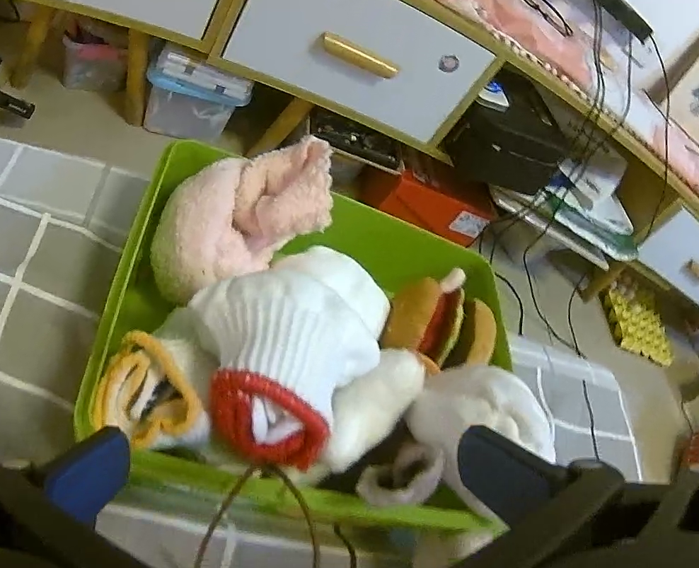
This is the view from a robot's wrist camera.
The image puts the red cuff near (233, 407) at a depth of 0.199 m.
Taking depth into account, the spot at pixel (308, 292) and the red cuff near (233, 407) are 0.063 m apart.
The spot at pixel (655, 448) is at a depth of 1.112 m.
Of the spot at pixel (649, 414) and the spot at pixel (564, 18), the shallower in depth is the spot at pixel (564, 18).
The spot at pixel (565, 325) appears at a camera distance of 1.155 m.
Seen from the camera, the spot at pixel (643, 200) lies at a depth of 1.018 m.
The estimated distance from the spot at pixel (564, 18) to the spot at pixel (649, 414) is 0.960 m.
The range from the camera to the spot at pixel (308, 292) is 0.234 m.
